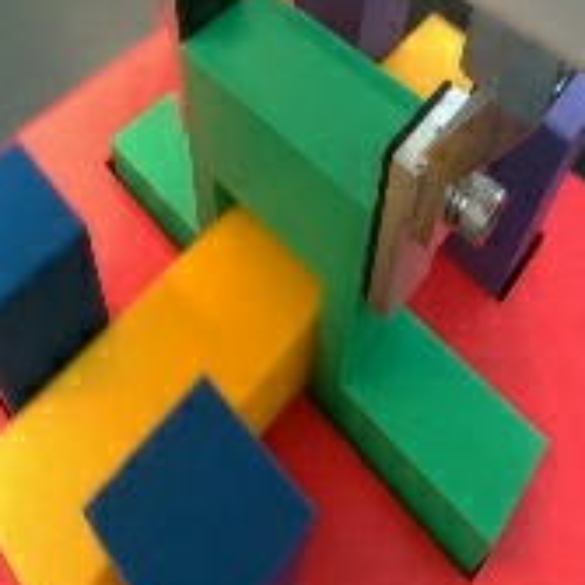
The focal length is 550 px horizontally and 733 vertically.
Question: Farther one, the surface at [64, 481] or the surface at [432, 453]?
Answer: The surface at [432, 453].

Question: Farther one, the surface at [229, 383] or the surface at [541, 68]?
Answer: The surface at [229, 383].

Question: Farther one, the surface at [355, 551] or the surface at [457, 36]?
Answer: The surface at [457, 36].

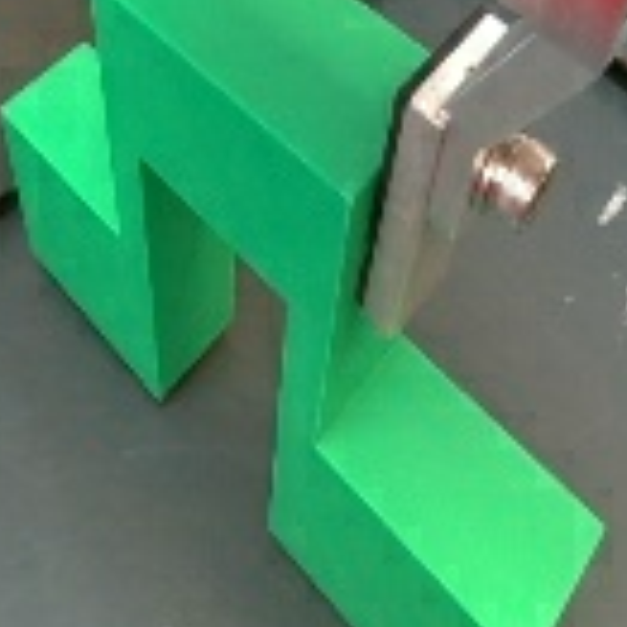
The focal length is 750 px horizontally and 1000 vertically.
Question: Farther one, the surface at [246, 500] or the surface at [370, 289]?
Answer: The surface at [246, 500].

Question: Farther one, the surface at [370, 303] or the surface at [370, 533]?
Answer: The surface at [370, 533].

Question: Farther one, the surface at [342, 342] or the surface at [385, 126]?
Answer: The surface at [342, 342].

